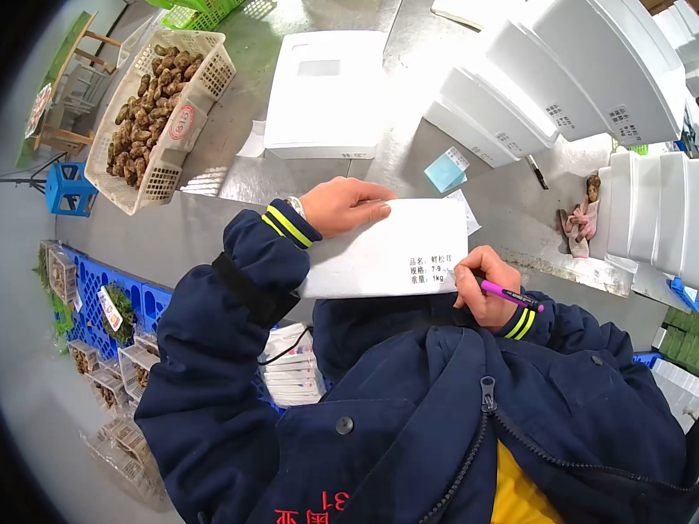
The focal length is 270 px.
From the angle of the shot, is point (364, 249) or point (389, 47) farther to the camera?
point (389, 47)

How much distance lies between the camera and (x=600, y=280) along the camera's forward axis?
592mm

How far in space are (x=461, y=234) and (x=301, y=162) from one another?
0.413 meters

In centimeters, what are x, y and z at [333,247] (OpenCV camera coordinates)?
(-2.0, -1.7, 32.7)

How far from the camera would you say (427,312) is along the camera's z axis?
0.363 metres

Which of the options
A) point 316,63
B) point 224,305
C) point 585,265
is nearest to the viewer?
point 224,305

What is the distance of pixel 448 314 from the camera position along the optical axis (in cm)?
35.7

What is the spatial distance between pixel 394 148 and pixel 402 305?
38.4 cm

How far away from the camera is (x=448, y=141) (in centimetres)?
56.1

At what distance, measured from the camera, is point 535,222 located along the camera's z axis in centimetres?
58.4

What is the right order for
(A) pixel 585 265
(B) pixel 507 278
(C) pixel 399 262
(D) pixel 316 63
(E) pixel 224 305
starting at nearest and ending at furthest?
(E) pixel 224 305 → (B) pixel 507 278 → (C) pixel 399 262 → (D) pixel 316 63 → (A) pixel 585 265

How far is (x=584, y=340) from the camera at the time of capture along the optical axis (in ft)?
0.766

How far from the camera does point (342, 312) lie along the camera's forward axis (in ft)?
1.377

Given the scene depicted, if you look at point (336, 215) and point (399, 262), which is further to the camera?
point (399, 262)

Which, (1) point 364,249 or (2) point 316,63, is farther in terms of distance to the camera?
(2) point 316,63

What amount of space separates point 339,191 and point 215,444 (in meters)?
0.271

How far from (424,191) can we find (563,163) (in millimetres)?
445

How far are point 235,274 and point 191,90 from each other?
516 millimetres

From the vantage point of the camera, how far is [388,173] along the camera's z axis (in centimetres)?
59.0

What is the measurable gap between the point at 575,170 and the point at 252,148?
0.897 metres

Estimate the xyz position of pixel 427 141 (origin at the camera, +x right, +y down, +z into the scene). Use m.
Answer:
(0.176, -0.285, 0.568)

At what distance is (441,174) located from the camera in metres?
0.561

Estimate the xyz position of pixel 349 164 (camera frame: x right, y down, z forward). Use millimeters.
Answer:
(-4, -226, 595)
